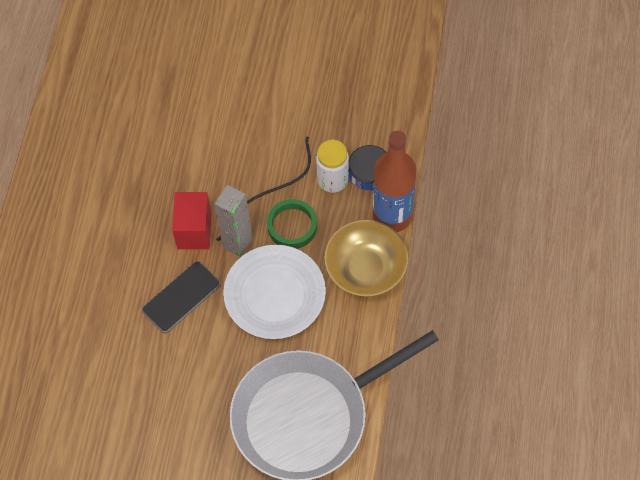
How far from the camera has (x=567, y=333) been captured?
343.6cm

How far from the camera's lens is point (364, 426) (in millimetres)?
2408

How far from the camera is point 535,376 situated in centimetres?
338.9

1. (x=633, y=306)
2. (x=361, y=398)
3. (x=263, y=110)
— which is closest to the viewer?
(x=361, y=398)

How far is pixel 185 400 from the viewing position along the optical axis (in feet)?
7.988

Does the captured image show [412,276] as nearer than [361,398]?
No

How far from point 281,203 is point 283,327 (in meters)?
0.250

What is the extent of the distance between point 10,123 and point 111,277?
4.383 feet

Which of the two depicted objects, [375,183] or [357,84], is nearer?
[375,183]

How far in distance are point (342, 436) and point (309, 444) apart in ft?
0.199

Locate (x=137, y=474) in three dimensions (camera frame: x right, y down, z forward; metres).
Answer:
(-0.323, 0.415, 2.379)

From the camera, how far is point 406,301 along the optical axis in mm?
3482

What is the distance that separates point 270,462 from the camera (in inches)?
93.67

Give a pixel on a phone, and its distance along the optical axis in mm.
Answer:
(181, 297), 2512 mm

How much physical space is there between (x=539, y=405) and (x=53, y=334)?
1375mm

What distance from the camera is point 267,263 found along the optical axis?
2537 millimetres

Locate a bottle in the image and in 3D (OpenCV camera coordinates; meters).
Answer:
(394, 185), at (0.133, -0.097, 2.396)

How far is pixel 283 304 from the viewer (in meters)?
2.506

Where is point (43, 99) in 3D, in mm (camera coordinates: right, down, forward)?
(-558, -283, 2709)
